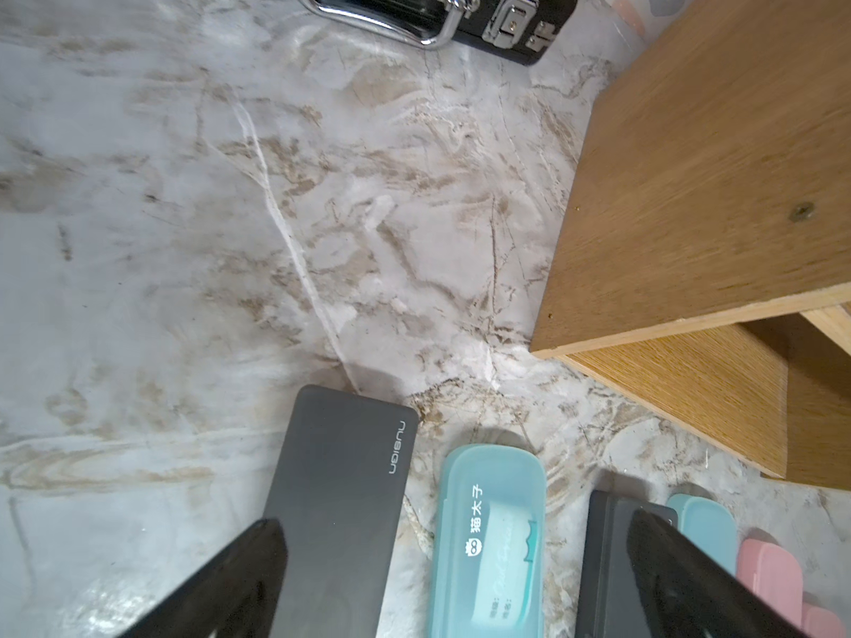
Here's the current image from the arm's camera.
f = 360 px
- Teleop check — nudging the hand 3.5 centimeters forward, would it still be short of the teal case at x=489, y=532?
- Yes.
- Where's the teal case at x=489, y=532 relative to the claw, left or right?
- The teal case at x=489, y=532? right.
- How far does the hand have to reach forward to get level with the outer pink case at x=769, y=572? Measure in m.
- It's 0.136 meters.
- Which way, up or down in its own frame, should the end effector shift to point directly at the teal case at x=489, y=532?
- You'd move down.
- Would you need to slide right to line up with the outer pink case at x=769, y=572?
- Yes.
